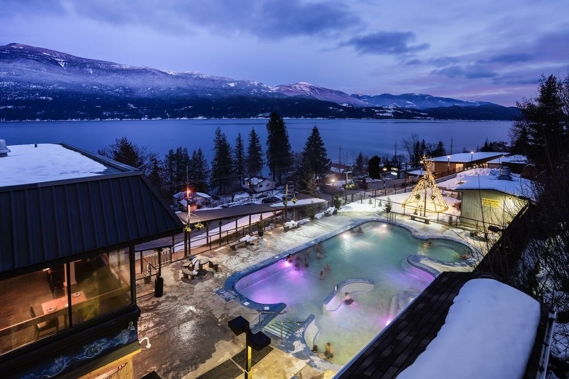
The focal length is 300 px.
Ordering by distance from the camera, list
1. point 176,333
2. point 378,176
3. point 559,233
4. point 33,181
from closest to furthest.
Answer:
point 33,181
point 559,233
point 176,333
point 378,176

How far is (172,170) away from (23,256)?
51553mm

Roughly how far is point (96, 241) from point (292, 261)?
11681mm

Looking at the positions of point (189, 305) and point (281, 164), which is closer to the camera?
point (189, 305)

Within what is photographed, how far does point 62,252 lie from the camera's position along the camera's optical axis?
4.60 meters

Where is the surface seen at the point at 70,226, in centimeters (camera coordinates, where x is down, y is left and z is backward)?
(60, 350, -484)

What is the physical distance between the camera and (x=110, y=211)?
17.7 ft

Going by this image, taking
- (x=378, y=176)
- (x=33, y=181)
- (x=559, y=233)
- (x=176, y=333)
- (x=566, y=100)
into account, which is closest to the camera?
(x=33, y=181)

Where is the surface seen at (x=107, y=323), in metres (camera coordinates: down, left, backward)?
(2.54, 3.35, -5.61)

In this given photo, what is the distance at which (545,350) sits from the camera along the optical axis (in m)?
4.00

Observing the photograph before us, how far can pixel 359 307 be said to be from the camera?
13.2 metres

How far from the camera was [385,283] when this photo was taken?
14.9 m

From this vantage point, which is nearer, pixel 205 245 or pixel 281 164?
pixel 205 245

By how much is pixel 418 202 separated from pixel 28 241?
25186 mm

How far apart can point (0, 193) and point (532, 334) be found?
8118 mm

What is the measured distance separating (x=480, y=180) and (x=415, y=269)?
383 inches

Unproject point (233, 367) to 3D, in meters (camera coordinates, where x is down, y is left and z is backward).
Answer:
(4.68, 1.33, -7.77)

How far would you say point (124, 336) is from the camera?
589 centimetres

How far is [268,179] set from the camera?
192 ft

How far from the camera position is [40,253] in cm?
444

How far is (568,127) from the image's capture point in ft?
50.7

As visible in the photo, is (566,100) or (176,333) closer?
(176,333)

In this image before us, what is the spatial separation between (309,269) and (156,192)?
451 inches
